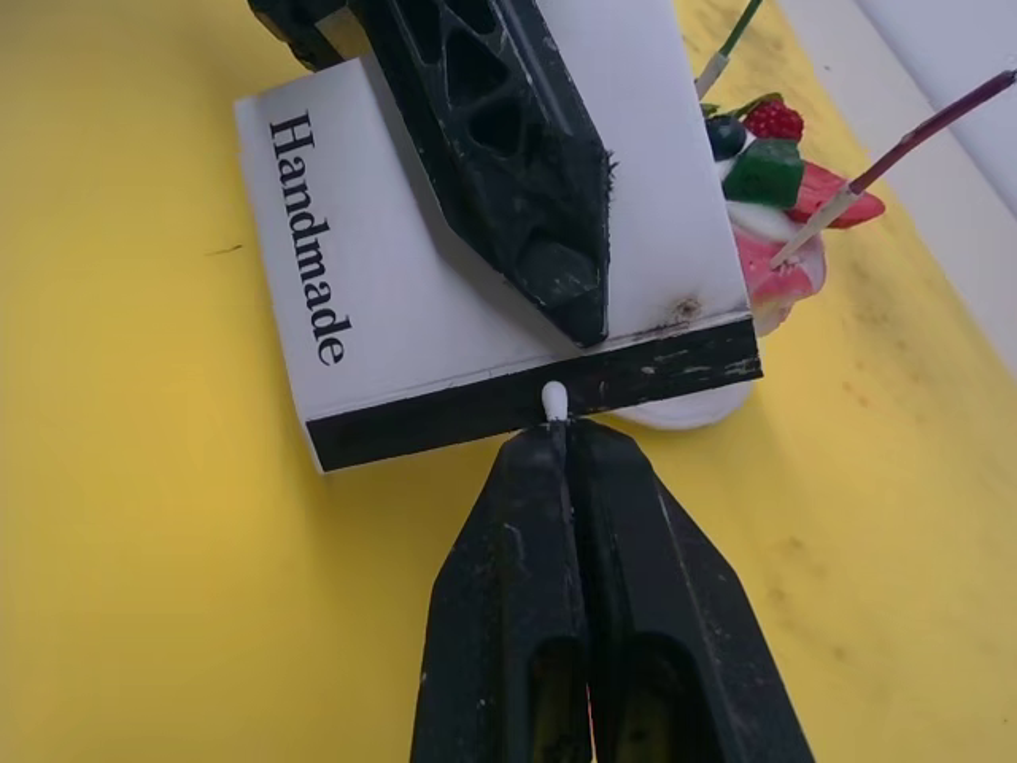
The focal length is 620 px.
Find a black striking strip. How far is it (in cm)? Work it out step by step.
Pixel: (707, 358)
Endpoints: (315, 447), (755, 347)
Apparent span = √((755 − 315)² + (447 − 347)²) = 451 px
Real span ≈ 8.4 cm
Depth = focal length × real span / apparent span = 620 × 8.4 / 451 = 11.5 cm
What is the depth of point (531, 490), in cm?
7.7
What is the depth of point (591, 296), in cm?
10.5
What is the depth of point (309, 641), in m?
0.149
